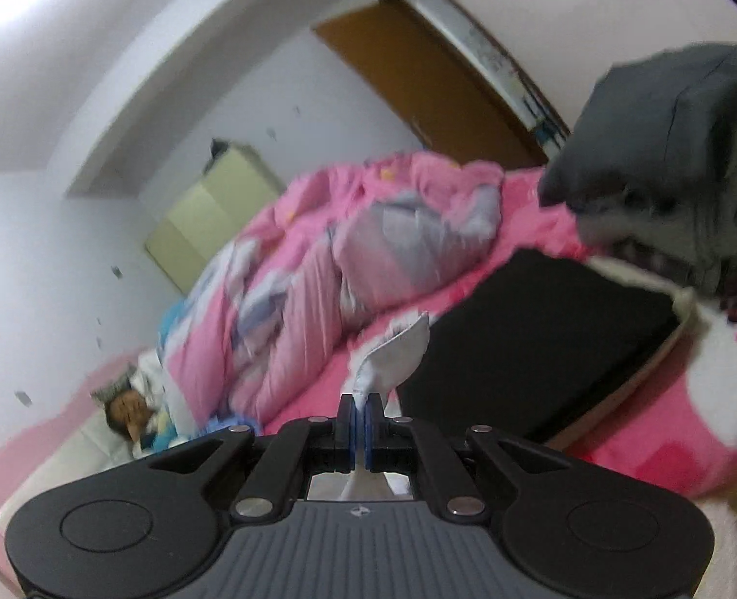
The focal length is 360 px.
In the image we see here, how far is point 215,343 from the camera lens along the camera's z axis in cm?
83.0

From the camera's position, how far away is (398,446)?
0.279ft

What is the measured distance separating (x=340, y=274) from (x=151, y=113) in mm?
2636

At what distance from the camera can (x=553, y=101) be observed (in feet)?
4.85

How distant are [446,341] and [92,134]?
2604mm

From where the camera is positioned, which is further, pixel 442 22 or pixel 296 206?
pixel 442 22

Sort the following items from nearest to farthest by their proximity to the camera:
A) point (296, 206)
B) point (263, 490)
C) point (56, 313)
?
1. point (263, 490)
2. point (296, 206)
3. point (56, 313)

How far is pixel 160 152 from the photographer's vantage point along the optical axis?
2.41 m

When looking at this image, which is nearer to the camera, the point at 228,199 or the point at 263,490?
the point at 263,490

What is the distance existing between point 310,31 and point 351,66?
577mm

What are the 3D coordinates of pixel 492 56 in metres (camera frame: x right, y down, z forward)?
(0.922, -1.817, 2.138)

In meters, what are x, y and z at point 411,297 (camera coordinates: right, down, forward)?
(0.089, -0.004, 0.757)

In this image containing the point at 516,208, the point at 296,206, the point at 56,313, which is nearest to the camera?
the point at 516,208

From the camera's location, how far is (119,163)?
7.974 ft

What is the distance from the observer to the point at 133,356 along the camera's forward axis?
5.149 ft

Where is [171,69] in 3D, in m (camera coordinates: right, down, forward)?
(-1.288, -1.549, 1.785)

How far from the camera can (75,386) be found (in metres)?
1.24

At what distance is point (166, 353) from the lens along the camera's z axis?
85.5 centimetres

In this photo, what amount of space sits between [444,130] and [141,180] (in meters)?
2.42

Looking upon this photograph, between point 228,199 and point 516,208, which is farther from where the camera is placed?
point 228,199

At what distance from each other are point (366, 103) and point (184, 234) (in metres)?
1.56

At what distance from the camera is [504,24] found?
4.121 feet

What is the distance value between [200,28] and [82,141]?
3.541 feet
